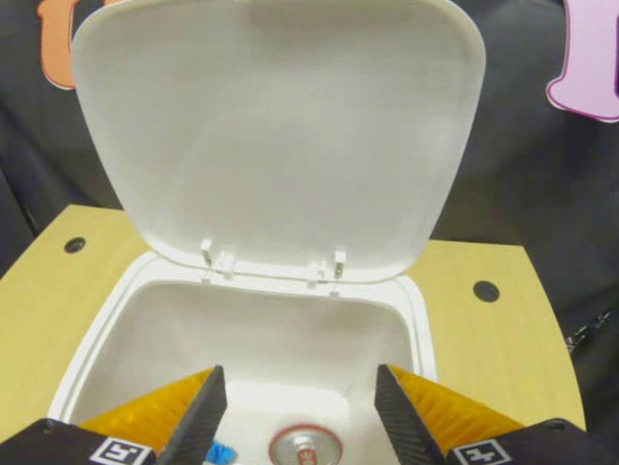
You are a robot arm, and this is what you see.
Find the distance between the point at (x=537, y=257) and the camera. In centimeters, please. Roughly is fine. 64 centimeters
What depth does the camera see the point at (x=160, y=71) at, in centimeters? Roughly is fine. 12 centimeters
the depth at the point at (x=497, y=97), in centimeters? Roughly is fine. 43 centimeters
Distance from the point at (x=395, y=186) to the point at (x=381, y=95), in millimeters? 56 millimeters
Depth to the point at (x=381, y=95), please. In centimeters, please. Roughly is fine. 13 centimeters
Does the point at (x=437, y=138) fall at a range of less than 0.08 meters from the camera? nope
